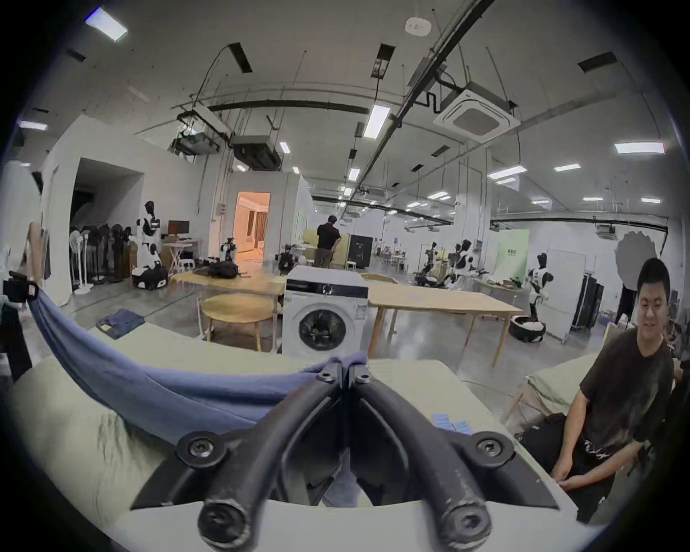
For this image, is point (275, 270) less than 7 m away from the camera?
yes
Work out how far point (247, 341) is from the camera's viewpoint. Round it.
1.8 m
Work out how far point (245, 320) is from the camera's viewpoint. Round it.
1.5 m
